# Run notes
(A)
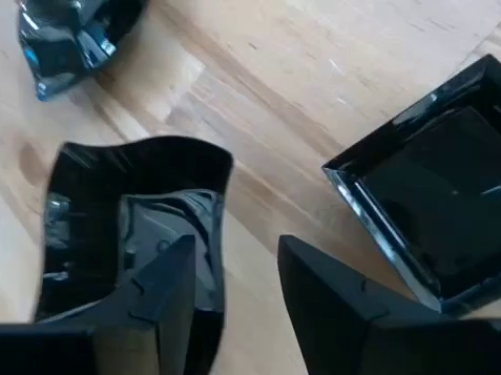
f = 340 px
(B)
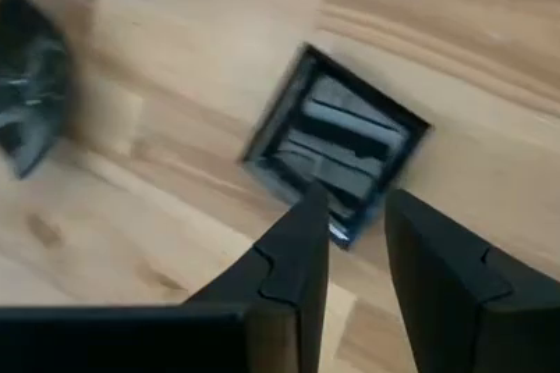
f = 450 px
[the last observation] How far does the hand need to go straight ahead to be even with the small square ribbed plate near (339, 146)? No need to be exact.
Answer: Counting only the direction the gripper points, the small square ribbed plate near (339, 146) is ahead of the jaw tips by 8 cm.
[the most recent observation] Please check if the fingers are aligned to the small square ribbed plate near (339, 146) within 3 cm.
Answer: Yes
